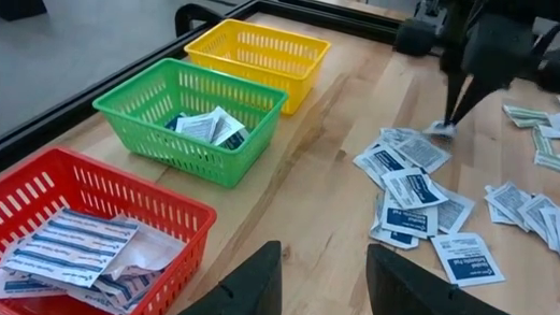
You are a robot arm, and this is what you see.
Q1. What left-right shift would put the TCP in line with the red basket seen at (60, 179)?
A) left: 0.199 meters
B) right: 0.199 meters
A1. A

Q2. which way in the cam pic up or down so the jaws face the green basket seen at (177, 86)
A) up
B) down
A2. A

Q3. How far is the green basket seen at (177, 86) displaced sideways from the gripper fingers?
A) right: 0.146 meters
B) left: 0.146 meters
A3. B

Q4. If I'm looking through this camera, how far away is the red basket seen at (60, 179)?
A) 0.057 meters
B) 0.125 meters
C) 0.275 meters
D) 0.604 meters
A4. C

